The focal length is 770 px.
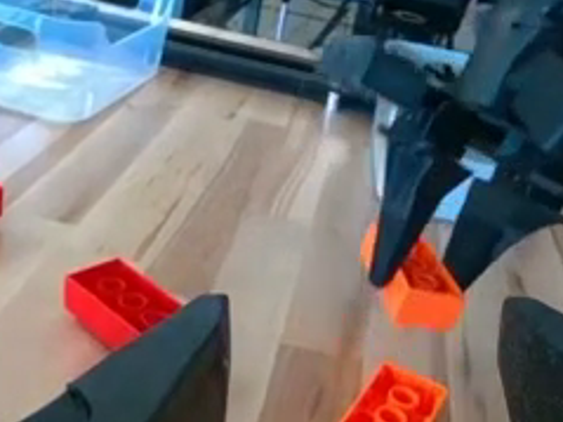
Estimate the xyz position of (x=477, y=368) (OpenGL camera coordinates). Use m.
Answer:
(0.103, -0.083, -0.397)

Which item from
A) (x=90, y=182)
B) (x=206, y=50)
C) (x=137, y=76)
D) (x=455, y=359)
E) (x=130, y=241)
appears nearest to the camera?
(x=455, y=359)

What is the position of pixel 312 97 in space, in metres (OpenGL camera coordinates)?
(0.031, 0.111, -0.750)

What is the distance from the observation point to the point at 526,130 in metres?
0.323

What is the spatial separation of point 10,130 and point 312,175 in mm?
222

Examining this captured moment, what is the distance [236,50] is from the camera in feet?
2.614

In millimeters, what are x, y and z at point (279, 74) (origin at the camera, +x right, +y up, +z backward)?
(-2, 135, -753)

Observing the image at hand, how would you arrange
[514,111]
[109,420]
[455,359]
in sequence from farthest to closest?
[455,359], [514,111], [109,420]

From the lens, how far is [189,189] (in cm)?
52.2

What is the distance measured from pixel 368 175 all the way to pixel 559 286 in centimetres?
17.3

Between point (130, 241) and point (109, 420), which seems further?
point (130, 241)

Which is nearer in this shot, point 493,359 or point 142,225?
point 493,359

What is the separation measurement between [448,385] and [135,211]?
220mm

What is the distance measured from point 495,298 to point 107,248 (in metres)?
0.235

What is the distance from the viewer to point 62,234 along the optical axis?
0.443 m

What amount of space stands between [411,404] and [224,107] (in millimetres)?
403

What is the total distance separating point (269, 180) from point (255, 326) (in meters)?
0.185

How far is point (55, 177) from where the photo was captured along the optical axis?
501 mm

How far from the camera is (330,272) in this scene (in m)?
0.458

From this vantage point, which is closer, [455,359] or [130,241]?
[455,359]

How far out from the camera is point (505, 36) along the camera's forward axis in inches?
12.98

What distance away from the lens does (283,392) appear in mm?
354

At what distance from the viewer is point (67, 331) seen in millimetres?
365
